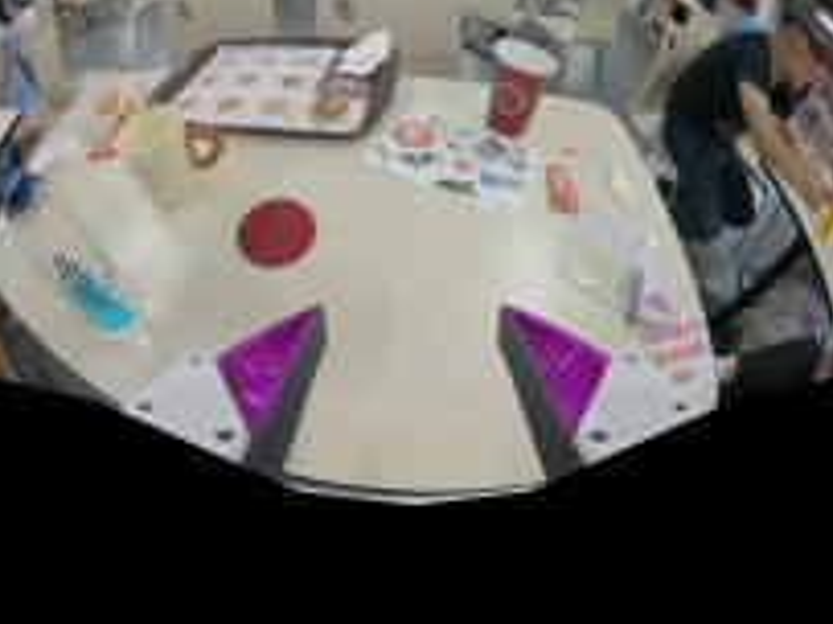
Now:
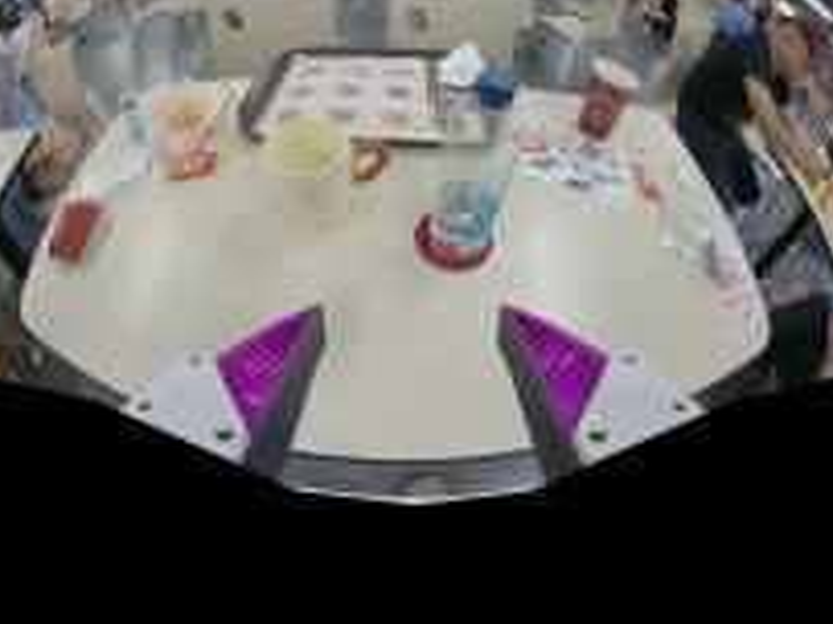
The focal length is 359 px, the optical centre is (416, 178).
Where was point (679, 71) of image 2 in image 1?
[668, 75]
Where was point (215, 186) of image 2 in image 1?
[115, 165]
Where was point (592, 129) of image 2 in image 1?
[500, 123]
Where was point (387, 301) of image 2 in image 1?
[194, 283]
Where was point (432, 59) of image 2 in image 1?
[343, 48]
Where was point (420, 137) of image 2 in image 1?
[290, 126]
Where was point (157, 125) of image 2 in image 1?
[84, 110]
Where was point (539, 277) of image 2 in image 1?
[354, 287]
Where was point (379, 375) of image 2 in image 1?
[168, 347]
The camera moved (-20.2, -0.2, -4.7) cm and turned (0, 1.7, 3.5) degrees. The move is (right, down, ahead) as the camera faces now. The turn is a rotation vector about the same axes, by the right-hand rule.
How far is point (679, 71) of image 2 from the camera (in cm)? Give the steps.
Match in image 1: (668, 75)
Lens distortion: too large to triangulate
Depth by eye ≈ 120.2 cm
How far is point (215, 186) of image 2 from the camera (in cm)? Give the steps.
Match in image 1: (115, 165)
Lens distortion: too large to triangulate
Depth by eye ≈ 43.2 cm
